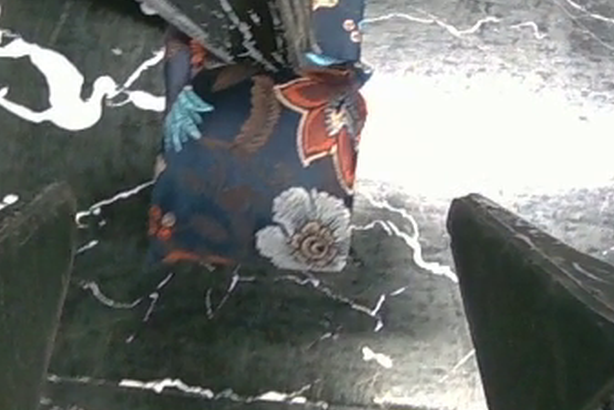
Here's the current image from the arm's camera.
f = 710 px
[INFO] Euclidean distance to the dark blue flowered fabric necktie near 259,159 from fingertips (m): 0.034
